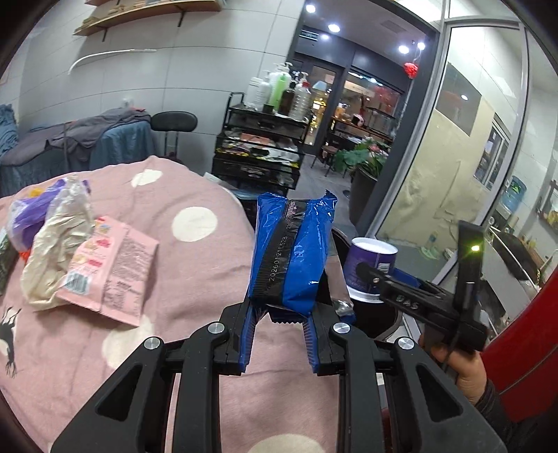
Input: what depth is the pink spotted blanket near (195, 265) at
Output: 23.9 centimetres
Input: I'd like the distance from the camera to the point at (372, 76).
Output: 331.3 centimetres
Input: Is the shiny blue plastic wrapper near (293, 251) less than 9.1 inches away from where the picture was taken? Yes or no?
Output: Yes
